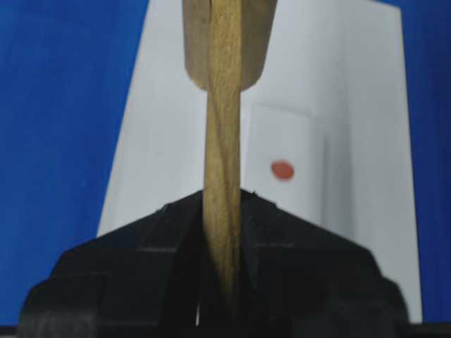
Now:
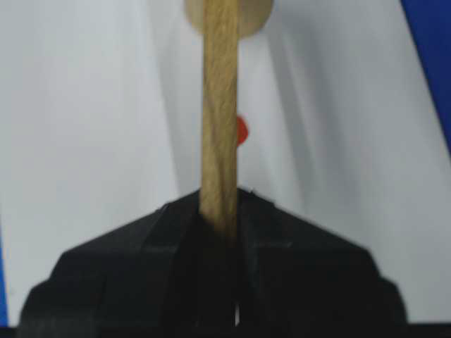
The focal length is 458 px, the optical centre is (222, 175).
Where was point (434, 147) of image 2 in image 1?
out of view
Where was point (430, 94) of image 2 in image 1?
out of view
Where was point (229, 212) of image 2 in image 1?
moved
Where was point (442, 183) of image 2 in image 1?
out of view
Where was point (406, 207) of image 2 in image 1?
out of view
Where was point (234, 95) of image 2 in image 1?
moved
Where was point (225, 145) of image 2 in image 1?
moved
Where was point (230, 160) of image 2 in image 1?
moved
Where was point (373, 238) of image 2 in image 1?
out of view
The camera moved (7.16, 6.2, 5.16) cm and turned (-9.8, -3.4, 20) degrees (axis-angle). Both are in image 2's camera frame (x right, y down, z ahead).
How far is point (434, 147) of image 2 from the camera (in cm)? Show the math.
Match in image 1: out of view, so can't triangulate
Estimated depth ≈ 24.8 cm
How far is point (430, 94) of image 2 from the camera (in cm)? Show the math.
Match in image 1: out of view, so can't triangulate
Estimated depth ≈ 25.6 cm
